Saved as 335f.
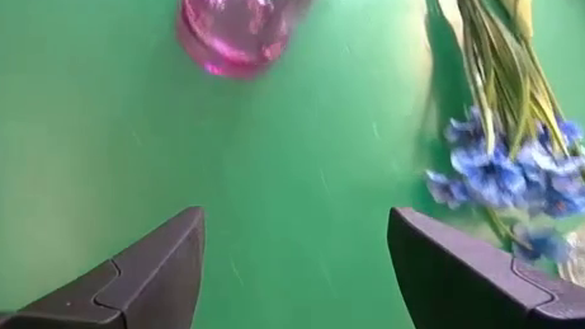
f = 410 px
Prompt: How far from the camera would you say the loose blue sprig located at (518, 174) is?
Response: 24.8 centimetres

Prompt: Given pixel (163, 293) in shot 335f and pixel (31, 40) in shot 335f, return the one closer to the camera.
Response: Pixel (163, 293) in shot 335f

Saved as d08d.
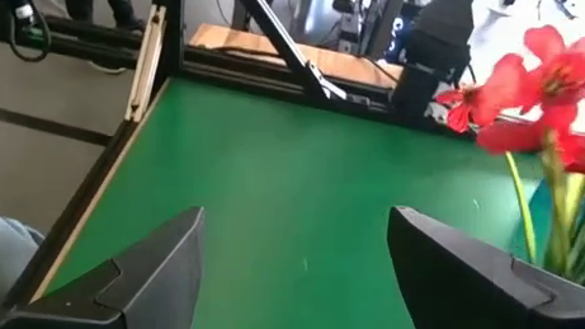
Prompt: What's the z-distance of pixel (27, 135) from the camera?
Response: 161.8 centimetres

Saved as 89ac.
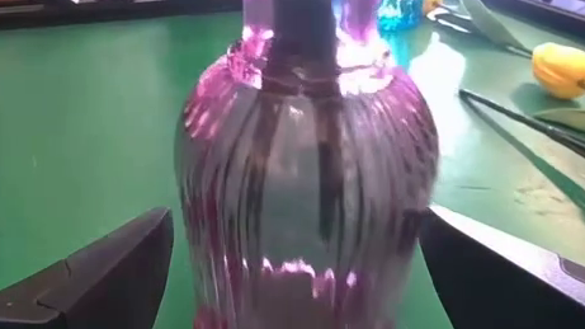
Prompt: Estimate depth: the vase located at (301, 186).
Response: 8.4 centimetres

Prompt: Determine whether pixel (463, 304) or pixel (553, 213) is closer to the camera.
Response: Pixel (463, 304)

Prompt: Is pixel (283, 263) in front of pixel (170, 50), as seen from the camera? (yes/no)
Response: Yes

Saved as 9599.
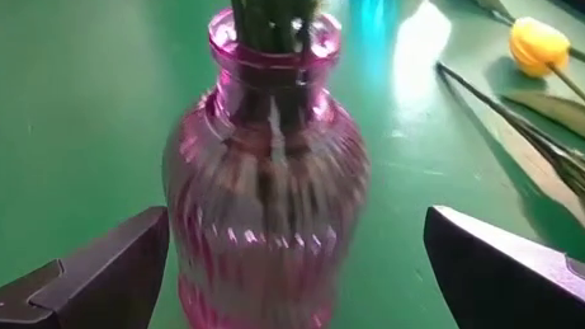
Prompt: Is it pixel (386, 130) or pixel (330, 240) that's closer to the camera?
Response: Pixel (330, 240)

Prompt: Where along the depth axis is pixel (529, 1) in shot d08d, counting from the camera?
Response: 365.8 centimetres

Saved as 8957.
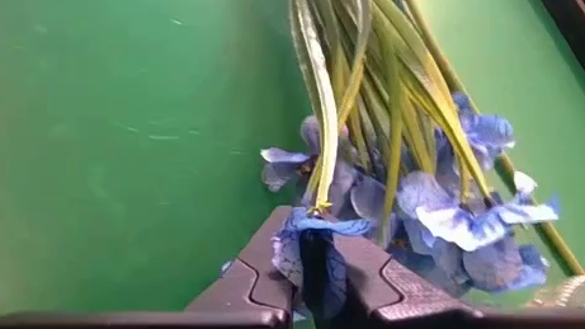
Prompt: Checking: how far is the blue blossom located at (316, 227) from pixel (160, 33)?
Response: 10.8 centimetres

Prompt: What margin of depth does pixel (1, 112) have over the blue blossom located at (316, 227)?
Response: 3.1 centimetres

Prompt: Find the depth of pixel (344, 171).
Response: 14.4 centimetres

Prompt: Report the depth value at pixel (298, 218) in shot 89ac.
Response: 8.7 centimetres

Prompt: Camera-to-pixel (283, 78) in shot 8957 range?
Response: 17.6 centimetres

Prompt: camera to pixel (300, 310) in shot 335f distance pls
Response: 21.7 centimetres

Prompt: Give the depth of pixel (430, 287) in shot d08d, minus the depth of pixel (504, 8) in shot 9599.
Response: -31.0 centimetres

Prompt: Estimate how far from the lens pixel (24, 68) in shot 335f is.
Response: 19.4 centimetres

